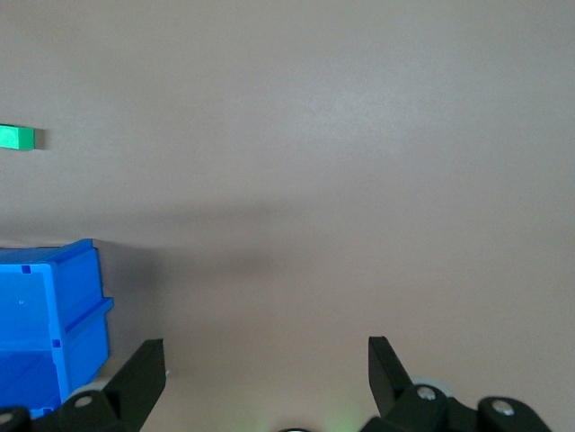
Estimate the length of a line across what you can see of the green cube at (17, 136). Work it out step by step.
True size: about 3.7 cm
Endpoints: (17, 126), (17, 148)
Size in the image = 148 - 126 = 22 px
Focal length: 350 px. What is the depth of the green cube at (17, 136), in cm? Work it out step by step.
Distance from the camera = focal length * true size / size in the image = 350 * 3.7 / 22 = 58.9 cm
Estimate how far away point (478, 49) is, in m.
0.553
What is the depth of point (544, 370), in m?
0.652
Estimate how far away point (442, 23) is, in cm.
54.7
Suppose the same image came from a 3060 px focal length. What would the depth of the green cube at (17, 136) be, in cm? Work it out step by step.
Distance from the camera = focal length * true size / size in the image = 3060 * 3.7 / 22 = 514.6 cm
